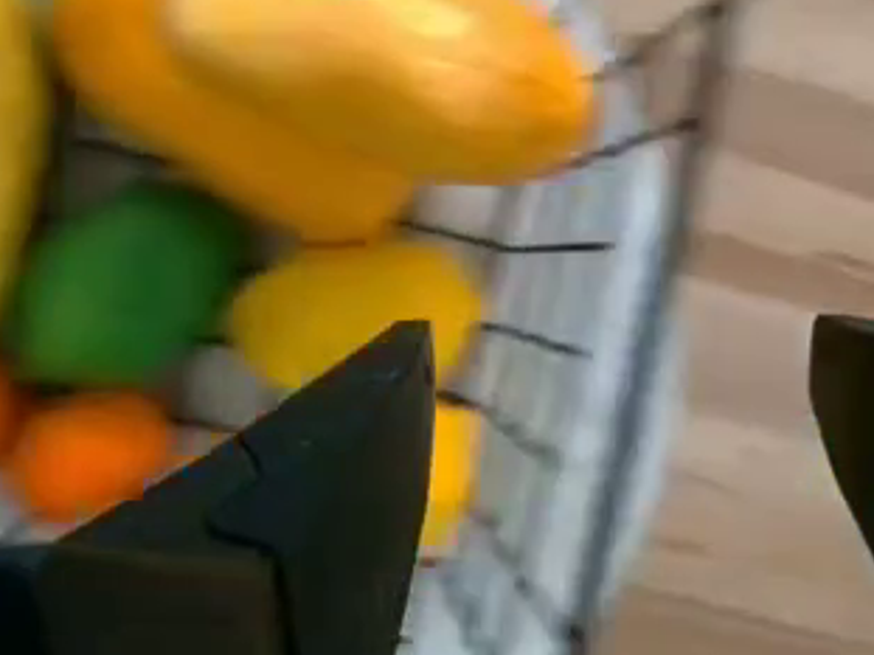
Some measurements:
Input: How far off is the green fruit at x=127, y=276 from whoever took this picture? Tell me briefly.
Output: 24.4 cm.
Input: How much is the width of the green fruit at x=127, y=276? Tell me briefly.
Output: Roughly 4.9 cm.
